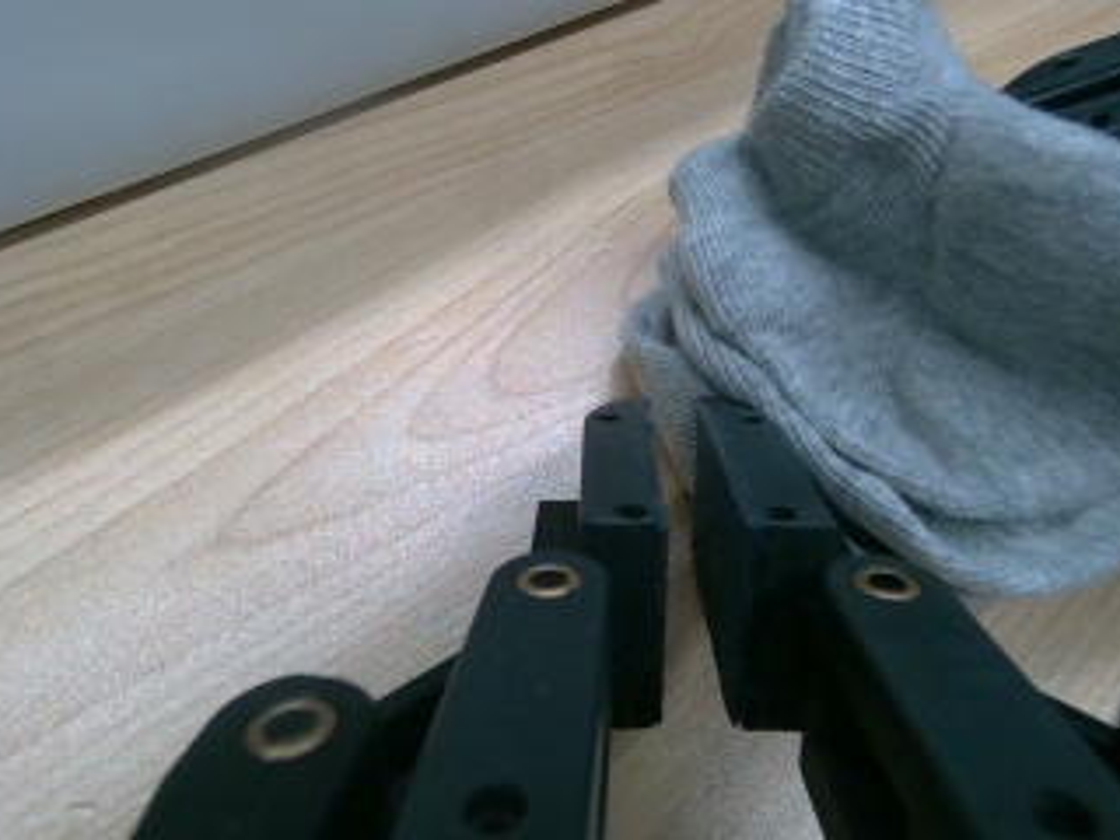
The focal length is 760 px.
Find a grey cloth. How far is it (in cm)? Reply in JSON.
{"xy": [1013, 306], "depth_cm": 8.6}
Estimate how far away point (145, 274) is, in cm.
12.7
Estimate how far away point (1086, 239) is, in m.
0.080
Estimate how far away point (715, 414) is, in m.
0.092
